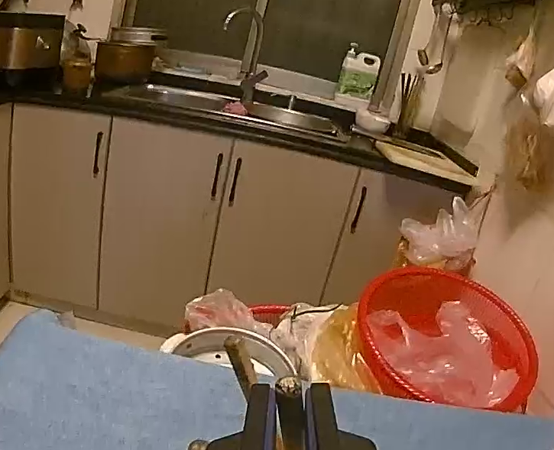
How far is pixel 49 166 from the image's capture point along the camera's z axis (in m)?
1.367

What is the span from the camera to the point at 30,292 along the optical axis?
155.6cm

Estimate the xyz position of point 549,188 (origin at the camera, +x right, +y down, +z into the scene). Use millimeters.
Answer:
(598, -95, 913)

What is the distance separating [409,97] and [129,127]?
1061 mm

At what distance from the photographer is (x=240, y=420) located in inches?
15.55

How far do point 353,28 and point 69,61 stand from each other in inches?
44.08

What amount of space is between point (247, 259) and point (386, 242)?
435 millimetres

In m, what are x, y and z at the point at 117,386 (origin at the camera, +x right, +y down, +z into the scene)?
(-0.148, 0.145, 0.395)

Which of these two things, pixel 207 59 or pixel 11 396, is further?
pixel 207 59

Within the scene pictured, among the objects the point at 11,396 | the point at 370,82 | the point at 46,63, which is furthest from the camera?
the point at 370,82

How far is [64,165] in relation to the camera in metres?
1.365

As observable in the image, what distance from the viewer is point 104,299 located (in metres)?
1.550

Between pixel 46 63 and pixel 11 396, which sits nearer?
pixel 11 396

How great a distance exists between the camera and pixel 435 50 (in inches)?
64.84

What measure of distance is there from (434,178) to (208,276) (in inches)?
30.20

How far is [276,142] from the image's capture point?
4.350 ft

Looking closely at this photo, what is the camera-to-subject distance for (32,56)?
1235 mm

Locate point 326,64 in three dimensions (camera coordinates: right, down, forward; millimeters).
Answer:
(202, -673, 1877)

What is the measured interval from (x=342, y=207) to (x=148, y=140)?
606 millimetres

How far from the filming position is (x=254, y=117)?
1455 mm

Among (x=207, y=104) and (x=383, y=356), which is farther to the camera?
(x=207, y=104)

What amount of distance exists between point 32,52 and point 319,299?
1213 millimetres

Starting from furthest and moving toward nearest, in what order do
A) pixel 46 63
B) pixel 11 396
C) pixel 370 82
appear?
pixel 370 82 → pixel 46 63 → pixel 11 396
